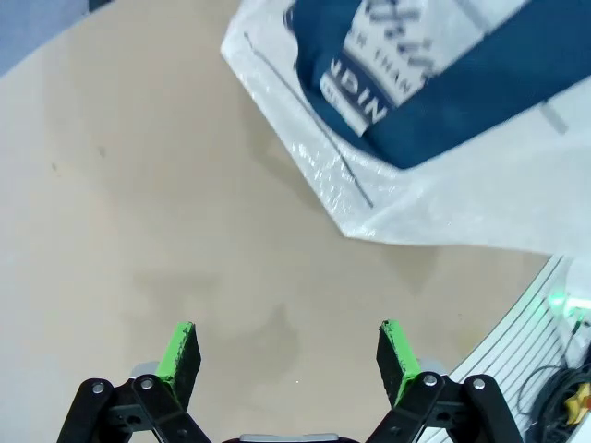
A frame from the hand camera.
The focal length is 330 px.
Can you see whether the spot at pixel x=161, y=270 or the spot at pixel x=508, y=389 is farther from the camera?

the spot at pixel x=508, y=389

distance camera the spot at pixel x=323, y=325

around 0.308 m

Compute the depth of the spot at pixel x=283, y=179 in camera coordinates.

around 0.316 m

Find the real distance, not the image one, between the spot at pixel x=283, y=179 and the spot at pixel x=483, y=347.

around 0.302 m

For the log: distance between the spot at pixel x=184, y=256 and the spot at pixel x=167, y=98?

around 0.160 m

Give the 3D distance separating the spot at pixel x=508, y=389 and the spot at pixel x=323, y=325.

around 0.280 m

